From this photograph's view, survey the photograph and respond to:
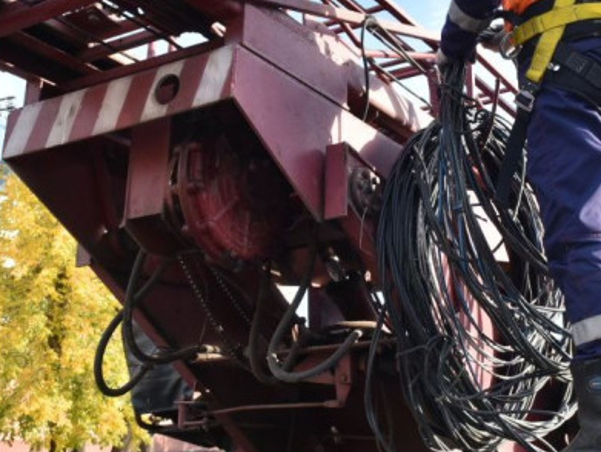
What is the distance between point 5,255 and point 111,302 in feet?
6.24

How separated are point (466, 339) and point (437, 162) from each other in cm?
65

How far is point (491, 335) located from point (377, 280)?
1.69 feet

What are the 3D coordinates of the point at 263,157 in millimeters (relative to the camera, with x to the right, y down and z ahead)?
(-143, -270, 3688)

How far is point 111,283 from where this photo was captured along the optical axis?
4.15 meters

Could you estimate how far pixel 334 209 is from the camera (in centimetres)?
345

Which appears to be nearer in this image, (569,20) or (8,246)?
(569,20)

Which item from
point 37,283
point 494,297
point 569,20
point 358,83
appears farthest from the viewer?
point 37,283

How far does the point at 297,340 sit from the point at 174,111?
3.53 feet

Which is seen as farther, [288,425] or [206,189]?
[288,425]

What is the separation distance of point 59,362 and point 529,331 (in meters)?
13.4

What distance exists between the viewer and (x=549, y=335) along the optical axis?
10.8 ft

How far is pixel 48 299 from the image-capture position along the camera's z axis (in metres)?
16.4

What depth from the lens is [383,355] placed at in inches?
148

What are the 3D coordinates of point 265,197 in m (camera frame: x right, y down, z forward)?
(-0.14, -0.11, 3.71)

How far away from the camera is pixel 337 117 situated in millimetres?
3642

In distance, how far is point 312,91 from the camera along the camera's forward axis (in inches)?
139

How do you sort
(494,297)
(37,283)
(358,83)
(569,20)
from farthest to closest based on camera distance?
1. (37,283)
2. (358,83)
3. (494,297)
4. (569,20)

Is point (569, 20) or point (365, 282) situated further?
point (365, 282)

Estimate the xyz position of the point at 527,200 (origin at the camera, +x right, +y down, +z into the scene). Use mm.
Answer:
(914, -100, 3693)

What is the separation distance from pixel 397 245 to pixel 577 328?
39.4 inches

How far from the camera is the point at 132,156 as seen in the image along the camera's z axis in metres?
3.61

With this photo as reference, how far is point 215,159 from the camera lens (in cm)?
351
